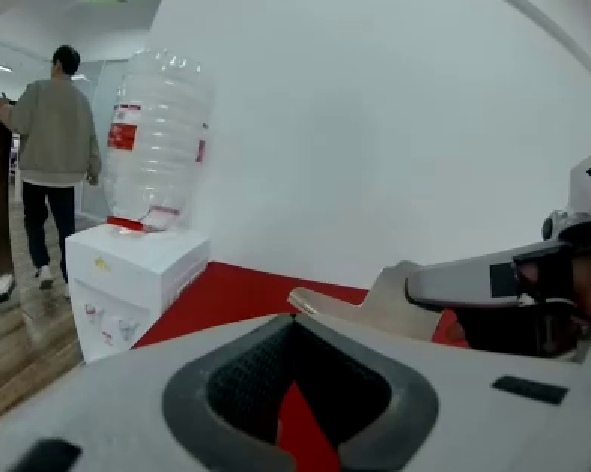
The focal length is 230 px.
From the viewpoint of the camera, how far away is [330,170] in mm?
650

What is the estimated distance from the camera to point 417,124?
61.1cm

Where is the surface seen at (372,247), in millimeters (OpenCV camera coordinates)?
(244, 39, 708)

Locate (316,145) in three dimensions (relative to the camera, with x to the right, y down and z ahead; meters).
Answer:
(0.063, -0.267, 0.631)

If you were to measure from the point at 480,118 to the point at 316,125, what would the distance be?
1.949ft

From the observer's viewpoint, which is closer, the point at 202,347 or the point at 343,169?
the point at 202,347

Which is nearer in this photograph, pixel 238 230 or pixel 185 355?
pixel 185 355

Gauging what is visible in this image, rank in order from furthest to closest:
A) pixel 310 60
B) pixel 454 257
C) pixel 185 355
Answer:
pixel 454 257, pixel 310 60, pixel 185 355

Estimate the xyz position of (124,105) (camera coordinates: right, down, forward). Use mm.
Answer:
(-373, -271, 368)

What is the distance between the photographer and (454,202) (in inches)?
26.43

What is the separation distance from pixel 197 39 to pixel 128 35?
374.2cm

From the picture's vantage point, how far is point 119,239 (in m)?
0.467

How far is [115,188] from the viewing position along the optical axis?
42.3 centimetres

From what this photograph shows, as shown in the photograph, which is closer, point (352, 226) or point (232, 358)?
point (232, 358)

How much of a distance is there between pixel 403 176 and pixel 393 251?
0.243 meters

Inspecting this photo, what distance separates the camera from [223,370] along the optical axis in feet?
0.207

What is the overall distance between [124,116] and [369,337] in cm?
56.9

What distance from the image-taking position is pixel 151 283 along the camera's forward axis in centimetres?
42.4

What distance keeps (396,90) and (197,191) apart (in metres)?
0.703

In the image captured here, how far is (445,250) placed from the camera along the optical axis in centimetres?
71.2

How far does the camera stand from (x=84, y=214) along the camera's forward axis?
2906mm

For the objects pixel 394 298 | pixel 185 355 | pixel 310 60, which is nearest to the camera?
pixel 185 355

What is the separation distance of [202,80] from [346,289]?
0.722 m
